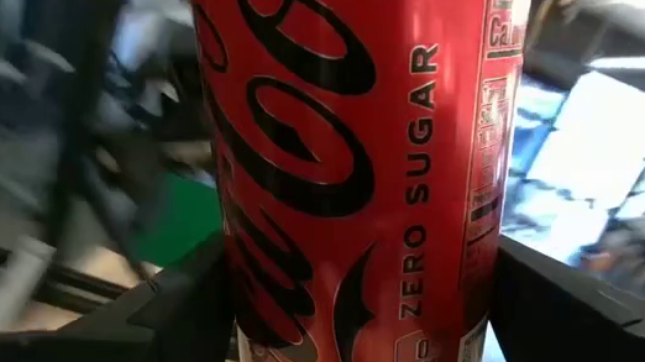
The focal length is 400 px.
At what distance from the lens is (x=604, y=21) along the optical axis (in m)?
3.46

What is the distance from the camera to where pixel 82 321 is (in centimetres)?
6.2

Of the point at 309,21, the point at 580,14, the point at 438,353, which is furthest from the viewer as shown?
the point at 580,14

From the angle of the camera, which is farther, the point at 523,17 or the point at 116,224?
the point at 116,224

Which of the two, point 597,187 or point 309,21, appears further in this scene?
point 597,187

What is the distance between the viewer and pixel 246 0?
0.205 ft

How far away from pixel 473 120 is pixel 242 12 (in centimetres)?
4.2

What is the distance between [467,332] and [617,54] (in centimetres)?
444.3

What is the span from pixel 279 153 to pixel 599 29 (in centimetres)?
444.3

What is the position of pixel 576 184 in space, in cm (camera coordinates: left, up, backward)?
(-245.6, -3.6, -378.5)

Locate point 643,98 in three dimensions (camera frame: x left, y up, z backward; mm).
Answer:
(-2890, 746, -3501)

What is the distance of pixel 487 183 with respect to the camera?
75 mm

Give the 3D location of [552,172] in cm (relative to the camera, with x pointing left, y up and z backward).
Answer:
(-226.7, 8.5, -386.1)

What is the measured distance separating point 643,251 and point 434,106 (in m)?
4.12

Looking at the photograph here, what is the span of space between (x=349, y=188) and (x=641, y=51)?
14.816 ft

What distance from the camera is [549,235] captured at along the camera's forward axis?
154.76 inches

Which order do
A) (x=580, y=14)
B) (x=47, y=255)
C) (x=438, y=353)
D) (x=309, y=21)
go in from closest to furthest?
(x=309, y=21) < (x=438, y=353) < (x=47, y=255) < (x=580, y=14)

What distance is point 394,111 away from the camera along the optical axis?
6.4cm

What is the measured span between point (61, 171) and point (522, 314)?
0.66 m

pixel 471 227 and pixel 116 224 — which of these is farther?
pixel 116 224

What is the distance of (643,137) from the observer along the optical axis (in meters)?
3.52

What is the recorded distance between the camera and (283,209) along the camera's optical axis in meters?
0.07

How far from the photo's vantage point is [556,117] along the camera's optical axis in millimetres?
3757
